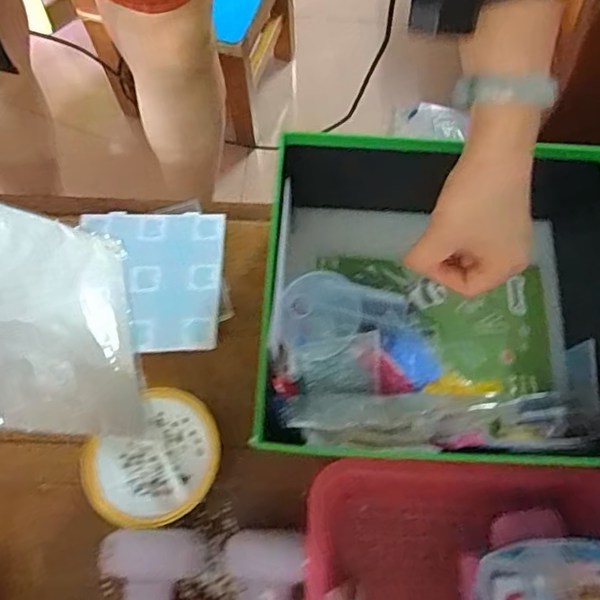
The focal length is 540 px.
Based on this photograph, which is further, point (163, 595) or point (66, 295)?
point (163, 595)

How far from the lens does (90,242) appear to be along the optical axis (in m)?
0.37

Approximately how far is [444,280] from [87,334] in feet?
0.74

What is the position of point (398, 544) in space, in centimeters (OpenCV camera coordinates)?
(8.4, 20.4, 47.1)

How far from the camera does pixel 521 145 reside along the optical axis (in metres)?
0.30

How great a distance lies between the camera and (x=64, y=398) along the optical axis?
28.6 centimetres

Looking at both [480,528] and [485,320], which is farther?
[485,320]

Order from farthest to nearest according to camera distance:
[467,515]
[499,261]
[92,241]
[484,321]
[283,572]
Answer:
[484,321]
[467,515]
[283,572]
[92,241]
[499,261]

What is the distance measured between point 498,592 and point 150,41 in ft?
1.84

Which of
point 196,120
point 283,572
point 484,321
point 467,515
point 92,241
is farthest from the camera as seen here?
point 196,120

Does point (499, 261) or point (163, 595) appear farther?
point (163, 595)

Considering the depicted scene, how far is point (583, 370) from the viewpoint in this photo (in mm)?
478

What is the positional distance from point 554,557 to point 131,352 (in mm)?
306

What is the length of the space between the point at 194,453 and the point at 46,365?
22.2cm

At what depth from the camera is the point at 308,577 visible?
397mm

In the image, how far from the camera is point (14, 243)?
331 mm

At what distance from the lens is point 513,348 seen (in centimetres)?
50.2

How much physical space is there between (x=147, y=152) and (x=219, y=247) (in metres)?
1.02

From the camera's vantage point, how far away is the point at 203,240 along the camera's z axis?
0.54 m

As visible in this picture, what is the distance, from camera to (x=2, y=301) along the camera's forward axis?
30.7 centimetres

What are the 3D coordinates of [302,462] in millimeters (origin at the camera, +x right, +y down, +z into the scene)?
(3, 141, 490)

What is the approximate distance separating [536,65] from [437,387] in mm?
277

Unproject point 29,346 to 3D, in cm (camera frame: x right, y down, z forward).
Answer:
(-14.2, 2.3, 29.8)
